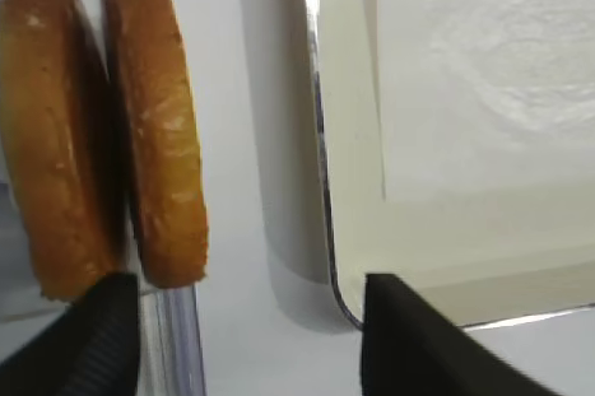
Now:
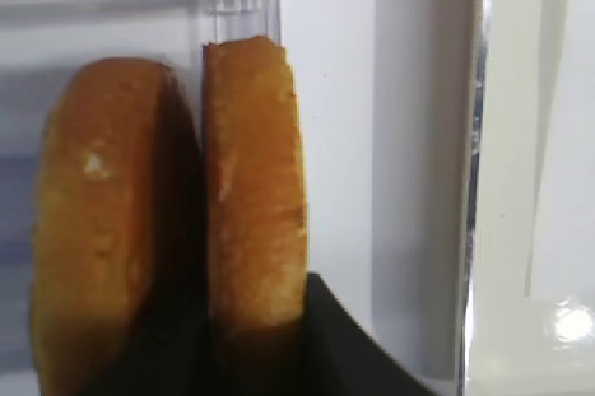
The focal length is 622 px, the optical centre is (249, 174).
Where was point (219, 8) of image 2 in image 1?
out of view
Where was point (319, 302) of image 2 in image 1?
on the gripper
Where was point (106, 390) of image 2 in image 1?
on the gripper
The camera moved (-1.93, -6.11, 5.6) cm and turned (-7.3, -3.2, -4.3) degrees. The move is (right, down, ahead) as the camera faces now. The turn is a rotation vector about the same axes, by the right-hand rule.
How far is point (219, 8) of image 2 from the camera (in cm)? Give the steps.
Match in image 1: out of view, so can't triangulate
Estimated depth: about 18.3 cm
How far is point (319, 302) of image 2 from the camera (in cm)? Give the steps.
Match in image 1: it moves with the camera, so can't triangulate
Estimated depth: about 10.2 cm
